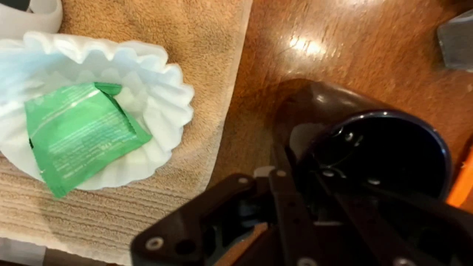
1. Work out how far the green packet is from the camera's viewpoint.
Approximately 22.2 cm
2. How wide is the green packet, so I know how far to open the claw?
Approximately 8.3 cm
